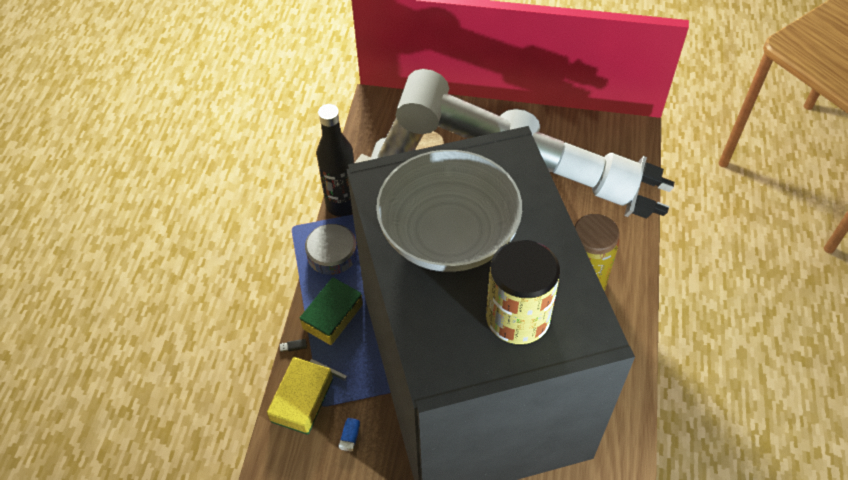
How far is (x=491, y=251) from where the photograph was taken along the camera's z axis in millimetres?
1023

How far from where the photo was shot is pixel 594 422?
109.9 centimetres

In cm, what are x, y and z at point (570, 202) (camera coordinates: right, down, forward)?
(25.6, -6.6, 148.8)

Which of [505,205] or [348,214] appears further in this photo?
[348,214]

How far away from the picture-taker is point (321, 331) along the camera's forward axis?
130.9cm

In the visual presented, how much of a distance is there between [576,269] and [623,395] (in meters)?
0.34

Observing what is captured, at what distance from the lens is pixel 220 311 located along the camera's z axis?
88.01 inches

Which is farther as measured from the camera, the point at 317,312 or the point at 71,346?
the point at 71,346

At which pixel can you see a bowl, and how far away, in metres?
(449, 209), 1.079 metres

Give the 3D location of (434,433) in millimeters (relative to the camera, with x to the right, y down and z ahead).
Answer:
(12, 224, 984)

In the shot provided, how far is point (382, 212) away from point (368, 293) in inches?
10.32

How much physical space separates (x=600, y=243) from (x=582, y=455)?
307 mm

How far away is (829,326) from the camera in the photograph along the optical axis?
2.18 meters

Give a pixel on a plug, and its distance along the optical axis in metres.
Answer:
(293, 345), 1.326 metres

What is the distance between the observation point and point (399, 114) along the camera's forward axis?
4.099ft

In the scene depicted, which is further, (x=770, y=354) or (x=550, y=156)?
(x=770, y=354)

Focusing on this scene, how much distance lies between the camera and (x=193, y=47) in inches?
110.89

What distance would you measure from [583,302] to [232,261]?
150.3 cm

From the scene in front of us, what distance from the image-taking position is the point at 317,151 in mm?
1372
